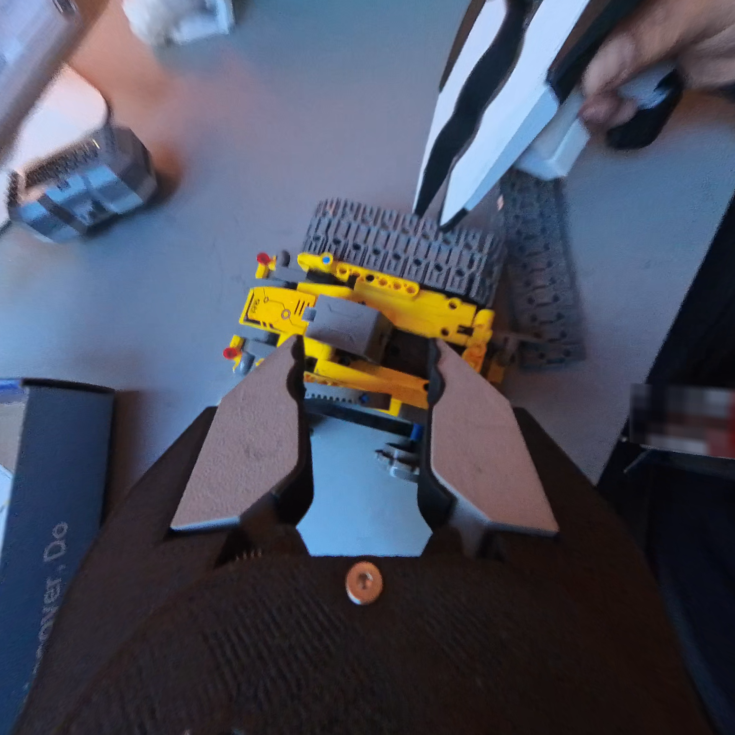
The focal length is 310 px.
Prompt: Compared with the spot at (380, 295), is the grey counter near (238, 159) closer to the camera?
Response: no

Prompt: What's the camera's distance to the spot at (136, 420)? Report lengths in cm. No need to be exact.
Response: About 23 centimeters.

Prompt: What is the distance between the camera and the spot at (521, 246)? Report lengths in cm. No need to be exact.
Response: Depth: 21 centimeters.

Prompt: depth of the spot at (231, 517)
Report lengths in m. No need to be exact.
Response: I'd estimate 0.06 meters.

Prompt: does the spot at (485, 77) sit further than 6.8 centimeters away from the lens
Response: yes

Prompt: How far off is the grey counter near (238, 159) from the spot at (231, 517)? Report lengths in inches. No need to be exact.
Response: About 11 inches apart.

